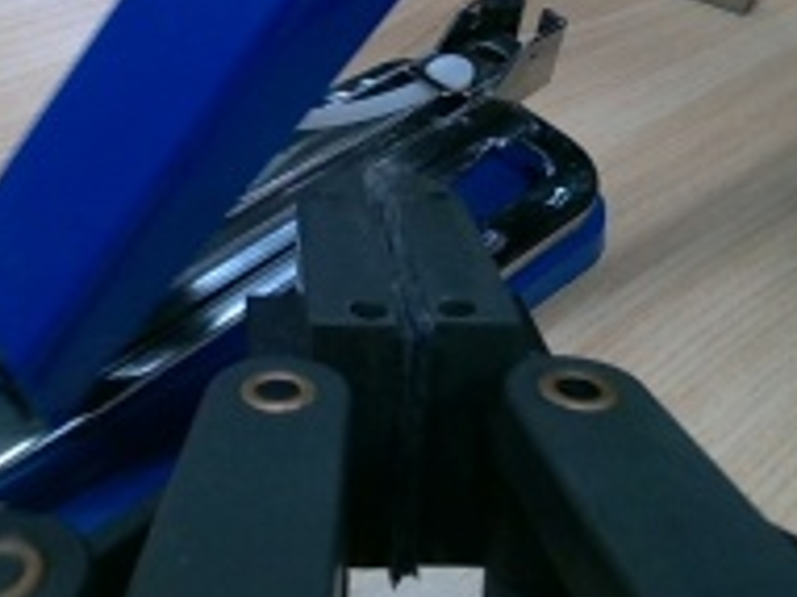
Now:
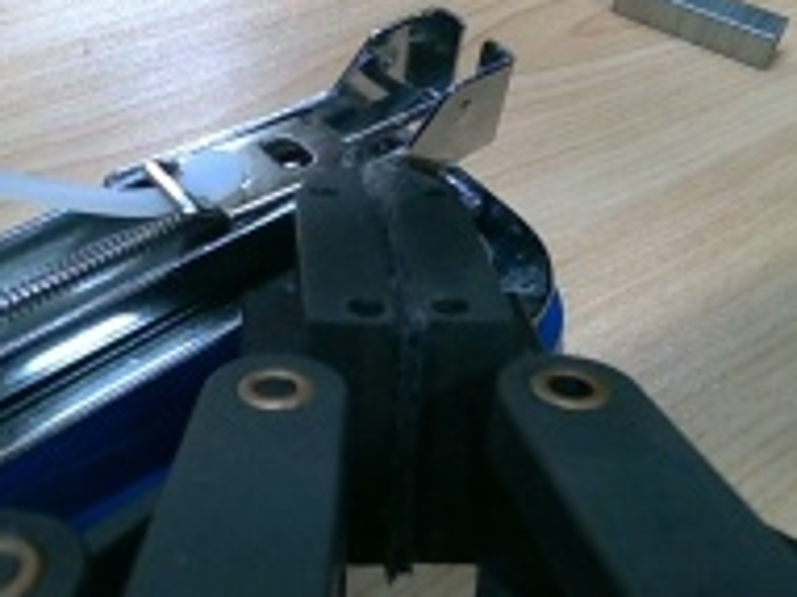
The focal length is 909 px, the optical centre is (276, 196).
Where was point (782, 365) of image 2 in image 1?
[768, 238]
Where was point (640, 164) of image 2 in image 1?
[651, 96]
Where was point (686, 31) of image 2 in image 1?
out of view
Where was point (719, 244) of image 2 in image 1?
[717, 153]
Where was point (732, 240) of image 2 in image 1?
[726, 150]
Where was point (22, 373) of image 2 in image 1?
[253, 254]
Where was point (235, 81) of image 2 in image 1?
hidden
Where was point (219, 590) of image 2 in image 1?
on the gripper
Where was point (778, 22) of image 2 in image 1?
out of view
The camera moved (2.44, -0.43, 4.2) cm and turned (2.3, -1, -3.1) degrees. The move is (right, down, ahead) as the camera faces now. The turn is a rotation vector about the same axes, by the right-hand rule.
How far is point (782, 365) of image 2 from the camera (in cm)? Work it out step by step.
Match in image 1: (768, 238)
Lens distortion: small
With the camera's turn undone = (768, 238) rotated by (-2.3, 1, 3.1) degrees = (786, 303)
Parallax in y = 303 - 365 = -62 px
Pixels from centre = 303 - 196 = 107 px
Depth = (focal length * move down - pixels from centre * move ahead) / parallax = (909 * (-0.43) - 107 * 4.2) / (-62) = (-390.87 - 449.4) / (-62) = -840.27 / (-62) = 13.6 cm
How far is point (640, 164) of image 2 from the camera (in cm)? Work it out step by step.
Match in image 1: (651, 96)
Lens distortion: small
With the camera's turn undone = (651, 96) rotated by (-2.3, 1, 3.1) degrees = (672, 153)
Parallax in x = 672 - 640 = 32 px
Pixels from centre = 672 - 276 = 396 px
Depth = (focal length * move right - pixels from centre * move ahead) / parallax = (909 * 2.44 - 396 * 4.2) / 32 = (2217.96 - 1663.2) / 32 = 554.76 / 32 = 17.3 cm
